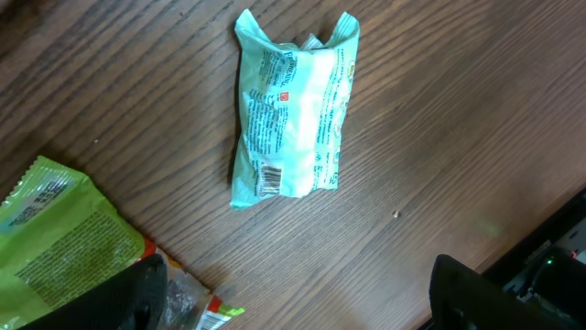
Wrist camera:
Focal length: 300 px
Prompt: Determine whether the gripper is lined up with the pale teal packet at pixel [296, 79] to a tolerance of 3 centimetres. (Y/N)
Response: N.

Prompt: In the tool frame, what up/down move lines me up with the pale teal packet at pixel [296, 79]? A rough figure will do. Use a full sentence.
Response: In the gripper's frame, the vertical correction needed to align with the pale teal packet at pixel [296, 79] is 4 centimetres up.

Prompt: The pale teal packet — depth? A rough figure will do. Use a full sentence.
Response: The estimated depth of the pale teal packet from the camera is 16 centimetres.

